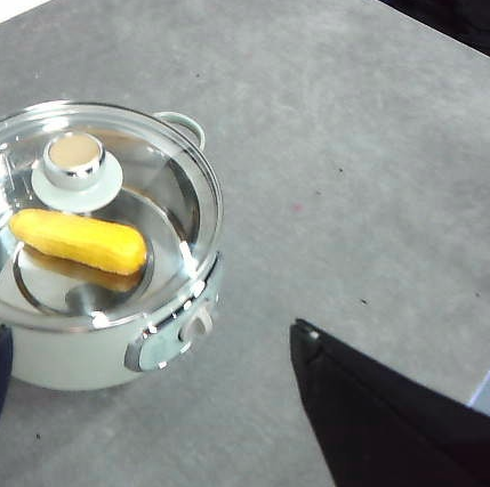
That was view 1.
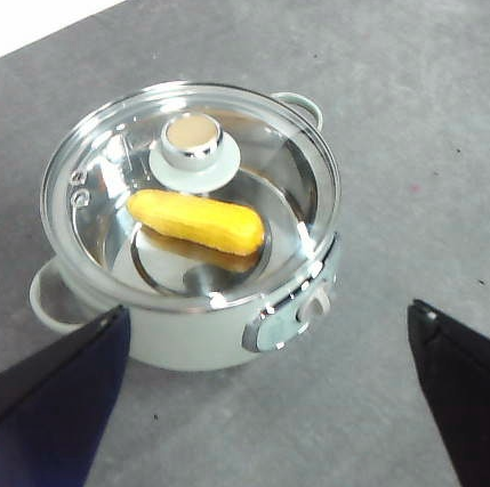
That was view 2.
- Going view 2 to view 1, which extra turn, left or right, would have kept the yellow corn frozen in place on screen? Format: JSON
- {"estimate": "left"}
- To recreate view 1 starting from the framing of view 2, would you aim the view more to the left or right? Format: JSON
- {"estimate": "right"}
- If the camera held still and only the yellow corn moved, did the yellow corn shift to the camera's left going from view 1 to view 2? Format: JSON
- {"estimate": "no"}
